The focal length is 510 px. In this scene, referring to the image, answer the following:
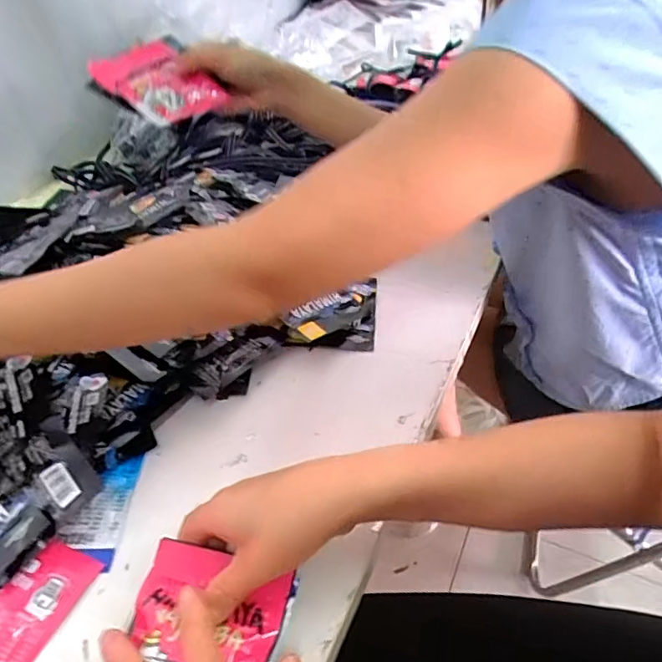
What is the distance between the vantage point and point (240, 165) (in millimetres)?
722

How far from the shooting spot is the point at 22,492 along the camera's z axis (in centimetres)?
36.0

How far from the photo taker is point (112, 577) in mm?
344

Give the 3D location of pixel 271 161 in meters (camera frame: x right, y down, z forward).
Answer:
(-0.086, -0.245, 0.730)

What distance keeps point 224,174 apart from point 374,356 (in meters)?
0.393

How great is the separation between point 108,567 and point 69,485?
6.3cm

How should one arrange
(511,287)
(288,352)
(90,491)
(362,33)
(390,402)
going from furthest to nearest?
(362,33), (511,287), (288,352), (390,402), (90,491)

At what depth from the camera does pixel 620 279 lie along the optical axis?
438 millimetres

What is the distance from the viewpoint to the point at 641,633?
43.3cm

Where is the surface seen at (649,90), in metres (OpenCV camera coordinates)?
(0.192, -0.144, 0.304)

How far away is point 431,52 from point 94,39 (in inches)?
25.05

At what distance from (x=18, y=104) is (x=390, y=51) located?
70.7 centimetres

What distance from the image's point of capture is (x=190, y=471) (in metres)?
0.398

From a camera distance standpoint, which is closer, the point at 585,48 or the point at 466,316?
the point at 585,48

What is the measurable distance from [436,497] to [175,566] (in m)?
0.168

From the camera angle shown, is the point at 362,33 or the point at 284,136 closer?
the point at 284,136

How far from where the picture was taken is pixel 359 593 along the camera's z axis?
32.4 cm

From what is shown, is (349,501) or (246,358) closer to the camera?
(349,501)

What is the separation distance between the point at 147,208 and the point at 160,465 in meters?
0.315

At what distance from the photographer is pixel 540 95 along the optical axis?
29.4 cm

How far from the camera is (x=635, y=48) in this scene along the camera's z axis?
0.298 meters

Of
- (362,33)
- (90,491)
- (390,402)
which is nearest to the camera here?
(90,491)

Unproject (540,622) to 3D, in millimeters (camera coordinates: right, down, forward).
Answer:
(186, 259, 450)
